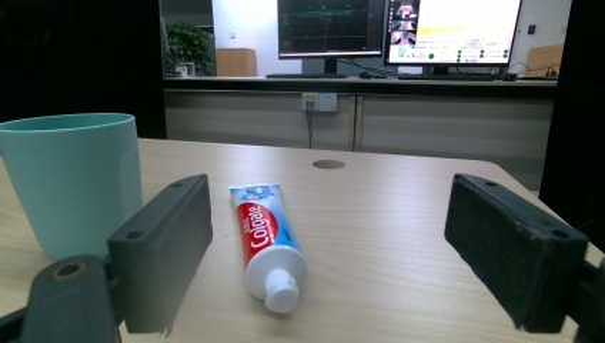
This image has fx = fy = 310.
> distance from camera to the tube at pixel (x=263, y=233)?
That's 8.0 inches.
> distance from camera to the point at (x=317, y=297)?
That's 7.7 inches.
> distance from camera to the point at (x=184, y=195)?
That's 3.3 inches.
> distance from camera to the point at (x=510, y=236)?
That's 2.6 inches.
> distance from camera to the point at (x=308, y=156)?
That's 20.2 inches.
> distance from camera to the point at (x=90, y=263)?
That's 2.4 inches.
